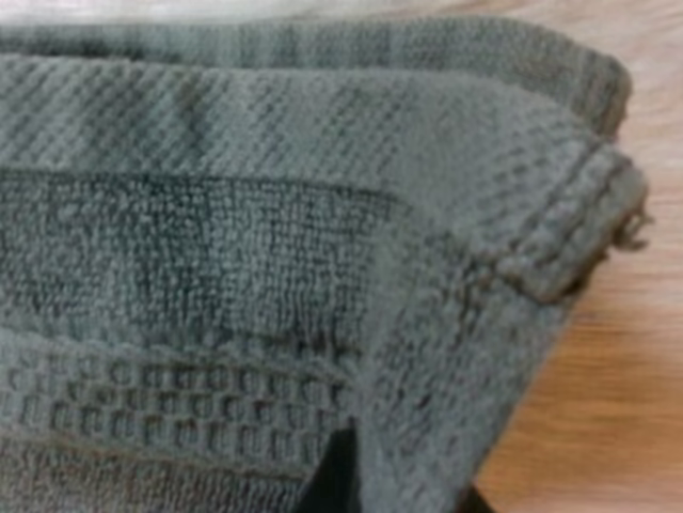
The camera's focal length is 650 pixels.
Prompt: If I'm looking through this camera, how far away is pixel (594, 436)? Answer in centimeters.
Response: 15.5 cm

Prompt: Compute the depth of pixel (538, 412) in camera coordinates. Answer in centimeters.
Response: 15.4 cm

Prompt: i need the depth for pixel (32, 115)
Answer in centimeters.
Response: 16.7 cm

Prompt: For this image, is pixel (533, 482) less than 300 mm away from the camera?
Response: yes

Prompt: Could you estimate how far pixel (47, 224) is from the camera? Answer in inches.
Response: 6.9 in

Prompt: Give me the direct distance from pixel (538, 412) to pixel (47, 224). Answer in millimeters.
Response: 134 mm

